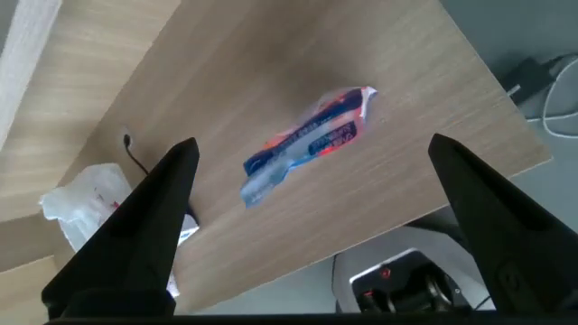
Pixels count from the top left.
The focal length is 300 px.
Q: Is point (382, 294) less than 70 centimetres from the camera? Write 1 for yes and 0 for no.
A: 0
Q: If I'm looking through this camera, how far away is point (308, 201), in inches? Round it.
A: 17 inches.
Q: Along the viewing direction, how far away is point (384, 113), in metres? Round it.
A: 0.36 metres.
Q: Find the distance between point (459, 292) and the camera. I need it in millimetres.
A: 826 millimetres.
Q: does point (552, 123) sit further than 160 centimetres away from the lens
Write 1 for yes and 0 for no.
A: 0
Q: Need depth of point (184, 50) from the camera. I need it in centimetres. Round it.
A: 51 centimetres.
